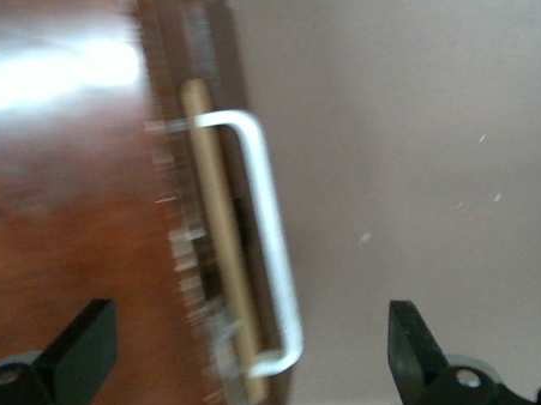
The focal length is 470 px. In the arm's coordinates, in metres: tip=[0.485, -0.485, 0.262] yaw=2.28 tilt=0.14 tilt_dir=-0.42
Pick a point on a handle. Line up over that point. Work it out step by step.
Handle: pixel (268, 240)
Where the gripper would land: (306, 173)
Error right in the image ≈ -0.014 m
Error up in the image ≈ -0.013 m
Image right, in the arm's axes = (cos(yaw), sin(yaw)) = (cos(2.28), sin(2.28)) = (-0.651, 0.759)
Image up, in the arm's axes = (-sin(yaw), cos(yaw)) = (-0.759, -0.651)
Move = error right × image right + error up × image up = -0.014 × (-0.651, 0.759) + (-0.013) × (-0.759, -0.651) = (0.019, -0.002) m
Goal = tip + move = (0.485, -0.485) + (0.019, -0.002) = (0.504, -0.487) m
Distance to move = √(0.019² + (-0.002)²) = 0.019 m
Lined up before moving (within 0.02 m)? 0.019 < 0.02, so yes
